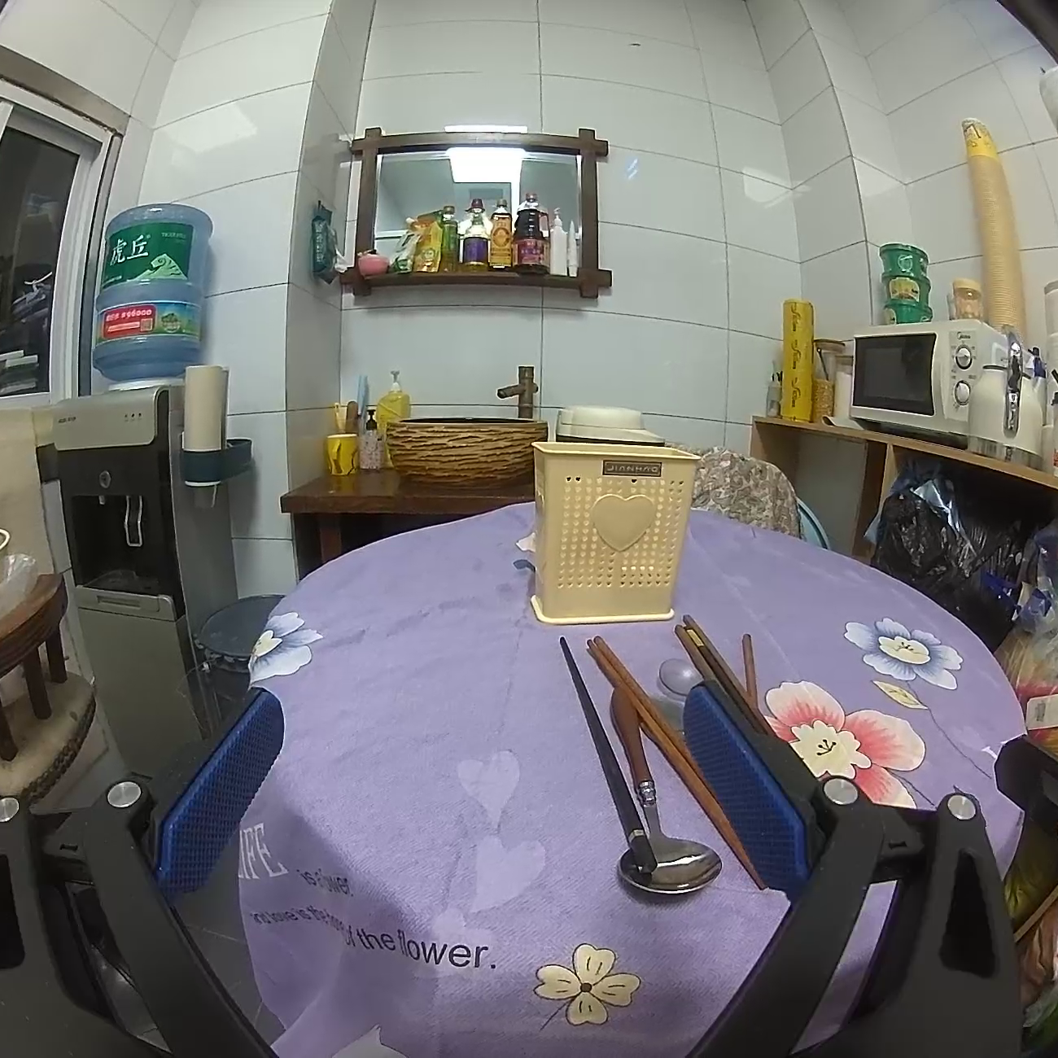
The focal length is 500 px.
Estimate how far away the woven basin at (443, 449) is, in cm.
106.0
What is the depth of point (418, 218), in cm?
120.4
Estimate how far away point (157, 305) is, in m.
0.763
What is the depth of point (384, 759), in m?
0.268
